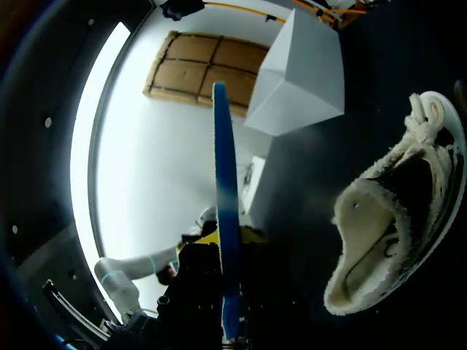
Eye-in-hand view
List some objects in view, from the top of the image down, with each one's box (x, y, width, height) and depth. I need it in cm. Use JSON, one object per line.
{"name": "white box", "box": [245, 10, 99, 126], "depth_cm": 21.4}
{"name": "brown cardboard box", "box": [143, 31, 125, 85], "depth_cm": 116.3}

